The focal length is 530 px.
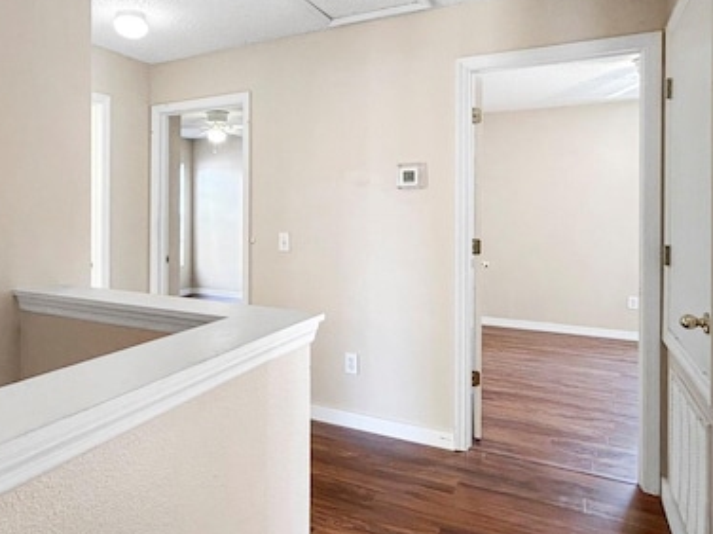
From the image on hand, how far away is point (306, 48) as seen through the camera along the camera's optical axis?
312 centimetres

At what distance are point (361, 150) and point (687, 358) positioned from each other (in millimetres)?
1787

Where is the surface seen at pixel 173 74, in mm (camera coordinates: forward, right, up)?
(3481, -1284, 1344)

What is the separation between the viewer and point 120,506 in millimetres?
770

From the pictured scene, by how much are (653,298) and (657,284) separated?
0.20ft

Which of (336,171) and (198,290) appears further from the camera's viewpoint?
(198,290)

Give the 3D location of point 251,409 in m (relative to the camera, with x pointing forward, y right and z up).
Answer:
(1.11, -0.23, -0.30)

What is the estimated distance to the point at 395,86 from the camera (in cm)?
294

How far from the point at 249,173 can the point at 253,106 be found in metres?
0.42

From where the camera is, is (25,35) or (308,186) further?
(308,186)

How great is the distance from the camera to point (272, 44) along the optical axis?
3191 millimetres

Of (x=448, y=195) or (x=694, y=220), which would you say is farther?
(x=448, y=195)

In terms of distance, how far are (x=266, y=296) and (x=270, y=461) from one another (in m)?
2.21

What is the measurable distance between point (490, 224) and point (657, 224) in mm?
3609

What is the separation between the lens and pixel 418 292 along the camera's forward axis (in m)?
2.97

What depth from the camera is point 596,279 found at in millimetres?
5734

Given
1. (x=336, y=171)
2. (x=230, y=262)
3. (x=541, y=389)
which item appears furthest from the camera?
(x=230, y=262)

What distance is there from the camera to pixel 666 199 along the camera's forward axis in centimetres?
241

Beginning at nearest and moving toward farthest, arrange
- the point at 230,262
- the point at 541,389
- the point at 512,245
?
the point at 541,389 → the point at 512,245 → the point at 230,262

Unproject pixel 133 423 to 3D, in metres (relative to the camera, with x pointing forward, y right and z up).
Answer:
(0.77, -0.34, -0.24)

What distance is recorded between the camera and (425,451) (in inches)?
114

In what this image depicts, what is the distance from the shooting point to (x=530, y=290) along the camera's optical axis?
602 centimetres

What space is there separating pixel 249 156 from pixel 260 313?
2165mm
